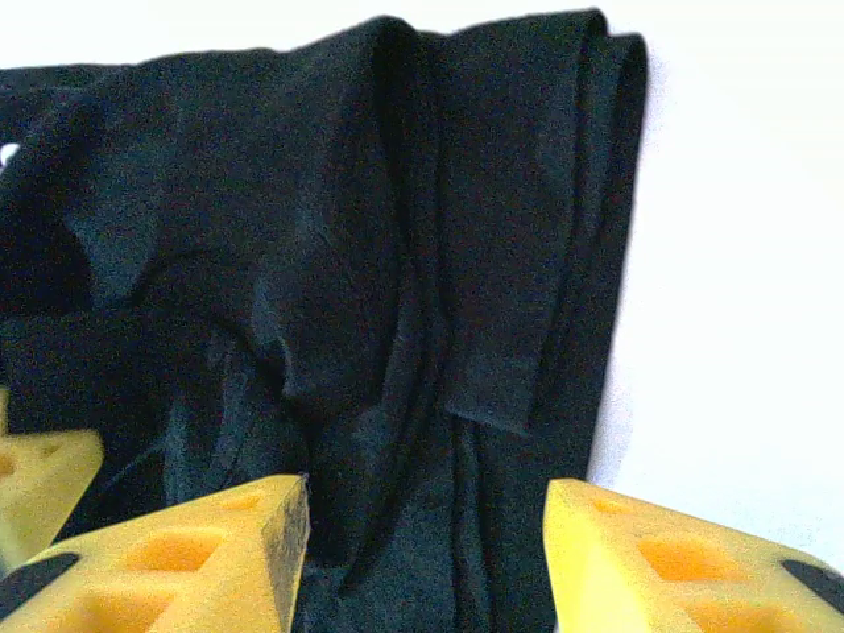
<question>Is the black cloth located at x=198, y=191 sitting left or right of the fingertips?
(1) left
(2) right</question>
<answer>1</answer>
<question>If we only count the gripper's forward direction, how far is the black cloth from the fingertips?
(1) 10.7 cm
(2) 22.5 cm
(3) 99.1 cm
(4) 47.2 cm</question>
<answer>1</answer>
